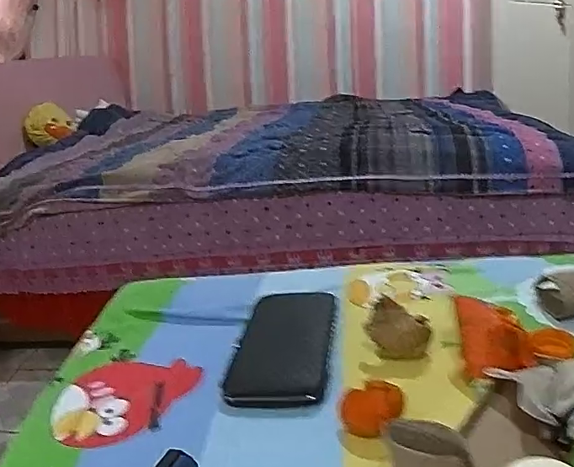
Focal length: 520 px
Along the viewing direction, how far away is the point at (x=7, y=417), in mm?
1245
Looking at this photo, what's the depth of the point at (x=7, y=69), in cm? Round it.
215
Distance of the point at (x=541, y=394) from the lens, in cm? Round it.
28
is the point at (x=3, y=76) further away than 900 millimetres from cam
yes
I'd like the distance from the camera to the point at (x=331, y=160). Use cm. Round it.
124
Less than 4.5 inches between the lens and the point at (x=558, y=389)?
no
